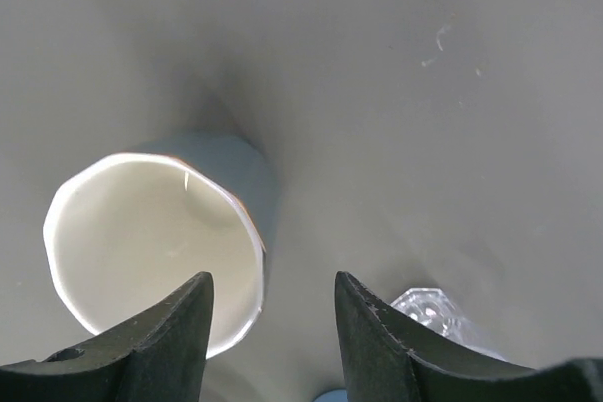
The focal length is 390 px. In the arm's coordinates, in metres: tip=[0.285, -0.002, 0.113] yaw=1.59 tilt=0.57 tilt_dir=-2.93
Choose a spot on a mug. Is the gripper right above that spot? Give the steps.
Mug: at (168, 210)
Spot straight below the gripper: (273, 279)
Error right in the image ≈ -0.073 m
Error up in the image ≈ 0.001 m
Image right, in the arm's axes = (cos(yaw), sin(yaw)) = (cos(1.59), sin(1.59)) = (-0.019, 1.000)
Image up, in the arm's axes = (-sin(yaw), cos(yaw)) = (-1.000, -0.019)
Move = error right · image right + error up · image up = -0.073 · (-0.019, 1.000) + 0.001 · (-1.000, -0.019) = (0.000, -0.073) m
Goal = tip + move = (0.285, -0.002) + (0.000, -0.073) = (0.285, -0.075) m
Length of the move = √(0.000² + (-0.073)²) = 0.073 m
Lined up (within 0.02 m)? 0.073 ≥ 0.02, so no
